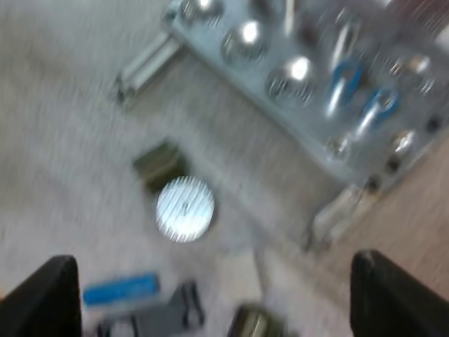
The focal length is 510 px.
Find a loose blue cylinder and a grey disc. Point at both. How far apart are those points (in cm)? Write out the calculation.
Loose blue cylinder: pixel (121, 289), depth: about 44.4 cm
Grey disc: pixel (185, 208), depth: about 43.2 cm
Difference across the image: about 9.1 cm
Depth difference = 44.4 - 43.2 = 1.2 cm
Total distance = sqrt(difference across the image^2 + depth difference^2) = sqrt(9.1^2 + 1.2^2) = 9.2 cm
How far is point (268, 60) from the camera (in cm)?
41.9
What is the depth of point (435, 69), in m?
0.40
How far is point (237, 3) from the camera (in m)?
0.43
